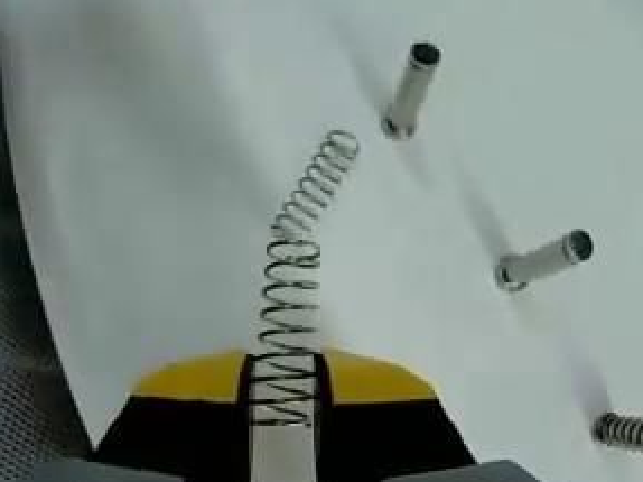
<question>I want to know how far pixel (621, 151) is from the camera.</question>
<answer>21.8 centimetres</answer>
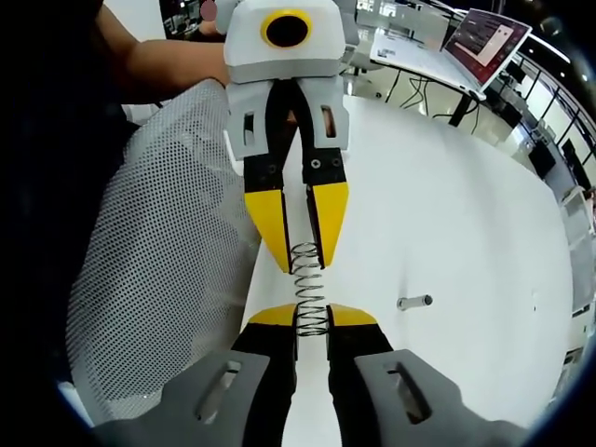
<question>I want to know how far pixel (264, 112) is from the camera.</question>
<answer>10.6 centimetres</answer>
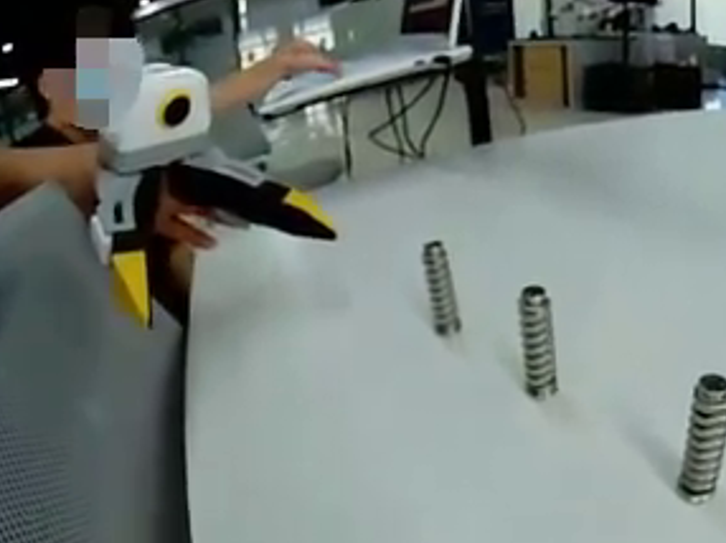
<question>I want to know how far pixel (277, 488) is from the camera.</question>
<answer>25.1 centimetres</answer>
